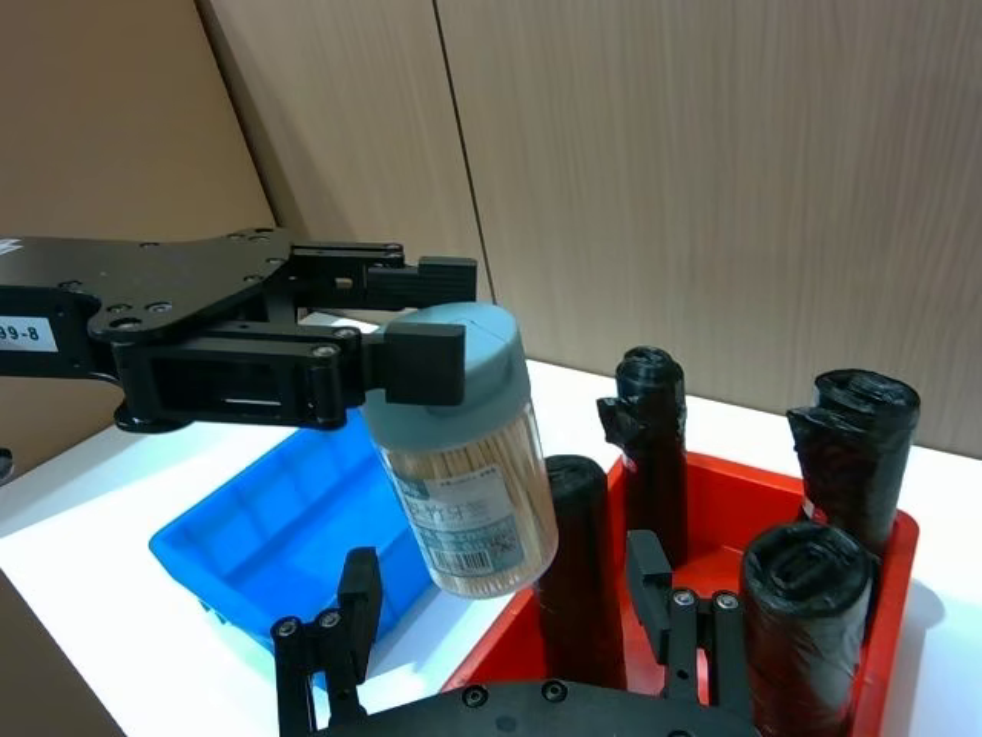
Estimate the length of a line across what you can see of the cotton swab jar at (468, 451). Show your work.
Physical size ≈ 4.5 cm
Opposite edges: (386, 467), (539, 438)
Size in the image = √((539 - 386)² + (467 - 438)²) = 156 px
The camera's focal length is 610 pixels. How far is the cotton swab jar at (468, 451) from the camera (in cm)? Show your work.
Distance from the camera = focal length · physical size / size in the image = 610 · 4.5 / 156 = 17.6 cm
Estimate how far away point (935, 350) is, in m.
0.440
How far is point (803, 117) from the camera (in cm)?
41.8
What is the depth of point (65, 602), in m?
0.509
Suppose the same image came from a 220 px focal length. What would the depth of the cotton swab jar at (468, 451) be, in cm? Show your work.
Distance from the camera = focal length · physical size / size in the image = 220 · 4.5 / 156 = 6.3 cm
